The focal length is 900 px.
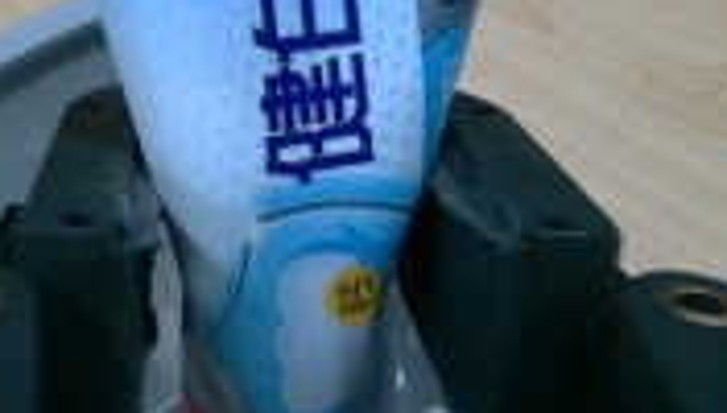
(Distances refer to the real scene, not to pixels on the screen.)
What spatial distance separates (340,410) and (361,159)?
0.022m

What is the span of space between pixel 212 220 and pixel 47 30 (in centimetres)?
7.5

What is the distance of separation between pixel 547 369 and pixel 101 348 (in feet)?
0.119

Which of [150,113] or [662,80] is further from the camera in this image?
[662,80]

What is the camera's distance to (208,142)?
2.66 inches

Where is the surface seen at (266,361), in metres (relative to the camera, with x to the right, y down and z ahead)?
(-0.008, 0.012, 0.074)

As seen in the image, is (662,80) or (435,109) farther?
(662,80)

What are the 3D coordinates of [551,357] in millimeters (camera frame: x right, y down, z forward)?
(15, 12, 78)

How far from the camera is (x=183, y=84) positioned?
66mm

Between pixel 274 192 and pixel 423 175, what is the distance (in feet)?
0.042

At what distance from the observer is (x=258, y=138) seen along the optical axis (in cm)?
6.8

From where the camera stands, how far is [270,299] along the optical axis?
7.2cm

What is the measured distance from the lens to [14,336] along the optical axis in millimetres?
63

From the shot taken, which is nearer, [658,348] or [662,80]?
[658,348]

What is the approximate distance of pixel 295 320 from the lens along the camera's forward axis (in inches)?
2.86

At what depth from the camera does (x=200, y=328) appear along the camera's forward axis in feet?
0.244

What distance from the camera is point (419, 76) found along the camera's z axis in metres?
0.071
